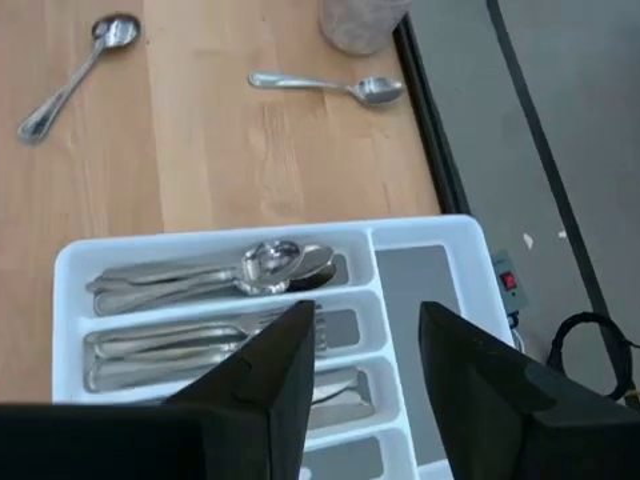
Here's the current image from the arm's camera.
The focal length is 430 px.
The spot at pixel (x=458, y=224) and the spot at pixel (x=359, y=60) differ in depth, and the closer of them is the spot at pixel (x=458, y=224).
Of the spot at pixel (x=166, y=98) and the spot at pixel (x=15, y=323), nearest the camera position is the spot at pixel (x=15, y=323).
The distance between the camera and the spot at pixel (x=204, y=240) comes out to 14.5 inches.
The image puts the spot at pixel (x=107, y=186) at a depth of 16.1 inches.
